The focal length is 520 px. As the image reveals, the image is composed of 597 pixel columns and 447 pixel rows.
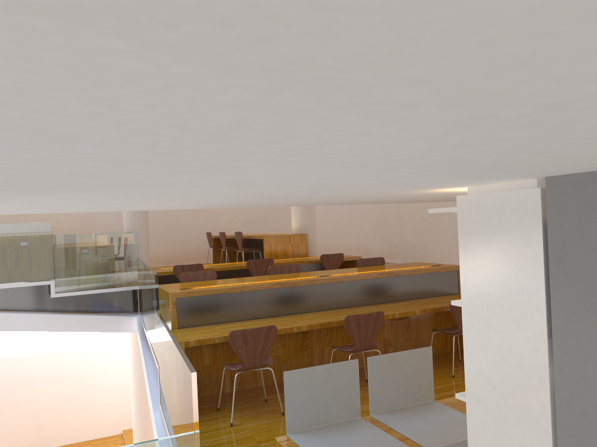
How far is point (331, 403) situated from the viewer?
112 inches

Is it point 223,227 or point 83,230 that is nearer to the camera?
point 83,230

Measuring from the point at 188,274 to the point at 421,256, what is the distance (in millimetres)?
4538

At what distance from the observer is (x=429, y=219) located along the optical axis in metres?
8.37

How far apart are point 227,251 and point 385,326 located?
6.37m

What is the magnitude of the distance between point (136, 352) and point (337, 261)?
407 centimetres

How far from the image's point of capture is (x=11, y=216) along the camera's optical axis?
390 inches

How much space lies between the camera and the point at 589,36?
30 centimetres

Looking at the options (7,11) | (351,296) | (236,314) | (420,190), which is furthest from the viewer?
(351,296)

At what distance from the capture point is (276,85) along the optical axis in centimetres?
38

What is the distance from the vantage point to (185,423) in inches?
109

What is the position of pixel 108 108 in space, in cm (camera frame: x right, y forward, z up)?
(-16, 42, 9)

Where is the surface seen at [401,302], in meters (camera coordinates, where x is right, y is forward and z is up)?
(1.06, 5.28, -0.81)

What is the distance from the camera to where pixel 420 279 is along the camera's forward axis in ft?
18.0

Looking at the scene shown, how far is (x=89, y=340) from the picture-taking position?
1053cm

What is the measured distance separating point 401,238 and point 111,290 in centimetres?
486

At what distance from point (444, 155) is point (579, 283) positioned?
0.77m

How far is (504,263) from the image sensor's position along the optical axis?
160cm

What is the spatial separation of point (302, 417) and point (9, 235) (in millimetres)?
5360

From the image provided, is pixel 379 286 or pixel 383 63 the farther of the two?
pixel 379 286

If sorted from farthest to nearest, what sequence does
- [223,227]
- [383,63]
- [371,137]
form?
1. [223,227]
2. [371,137]
3. [383,63]

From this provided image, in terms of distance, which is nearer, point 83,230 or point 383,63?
point 383,63

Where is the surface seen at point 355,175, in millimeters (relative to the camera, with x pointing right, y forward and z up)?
(125, 1134, 106)
